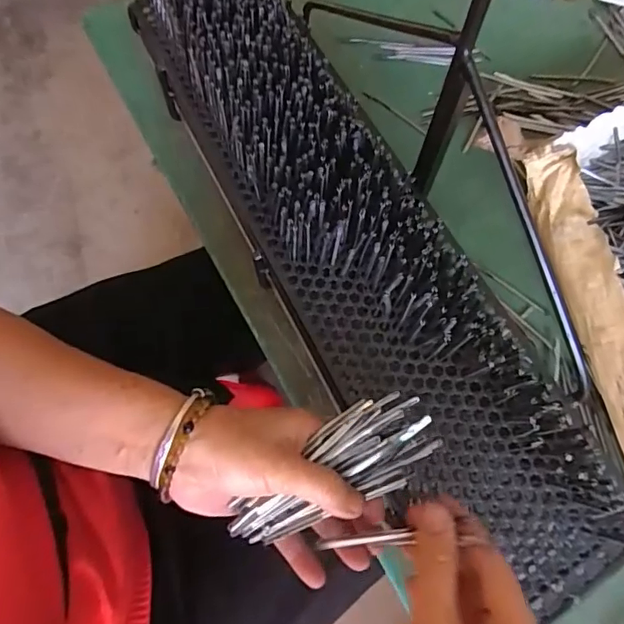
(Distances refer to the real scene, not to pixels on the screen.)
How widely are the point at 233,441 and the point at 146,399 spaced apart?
57 millimetres

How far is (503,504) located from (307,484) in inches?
5.35

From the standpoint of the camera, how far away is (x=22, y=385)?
32.1 centimetres

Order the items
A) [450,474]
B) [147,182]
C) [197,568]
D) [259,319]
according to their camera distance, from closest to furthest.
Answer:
[450,474] → [197,568] → [259,319] → [147,182]

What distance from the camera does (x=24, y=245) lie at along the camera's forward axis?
1.234 m

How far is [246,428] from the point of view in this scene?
1.032 ft

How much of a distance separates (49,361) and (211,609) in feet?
0.754

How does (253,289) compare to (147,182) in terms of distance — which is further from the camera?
(147,182)

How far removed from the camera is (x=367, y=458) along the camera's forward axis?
33.2 cm

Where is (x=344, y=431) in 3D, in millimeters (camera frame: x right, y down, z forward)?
(23, 73, 336)

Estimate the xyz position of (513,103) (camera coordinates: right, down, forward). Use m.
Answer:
(0.239, -0.246, 0.538)

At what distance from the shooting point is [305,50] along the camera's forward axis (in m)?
0.409

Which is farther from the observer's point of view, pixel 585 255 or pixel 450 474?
pixel 585 255

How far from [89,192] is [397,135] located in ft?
2.992

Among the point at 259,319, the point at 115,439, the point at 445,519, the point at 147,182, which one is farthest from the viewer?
the point at 147,182

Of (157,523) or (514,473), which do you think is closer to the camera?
(514,473)

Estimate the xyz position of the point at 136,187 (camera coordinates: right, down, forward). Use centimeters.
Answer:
(-41.6, -30.7, 121.3)

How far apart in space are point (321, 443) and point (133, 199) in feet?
3.373

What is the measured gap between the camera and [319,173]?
0.366 m

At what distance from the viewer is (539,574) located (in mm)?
332

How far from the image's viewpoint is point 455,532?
0.284 m

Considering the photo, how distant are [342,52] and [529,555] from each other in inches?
21.59

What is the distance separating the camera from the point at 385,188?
1.195 feet
